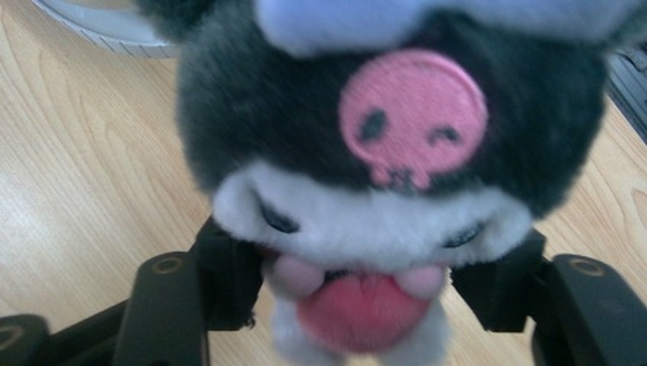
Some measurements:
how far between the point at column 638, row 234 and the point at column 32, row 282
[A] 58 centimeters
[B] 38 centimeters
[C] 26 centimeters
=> [B]
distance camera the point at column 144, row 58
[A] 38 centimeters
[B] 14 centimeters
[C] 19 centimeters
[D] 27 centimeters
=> [C]
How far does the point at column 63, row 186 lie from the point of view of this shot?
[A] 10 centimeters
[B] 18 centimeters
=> [B]
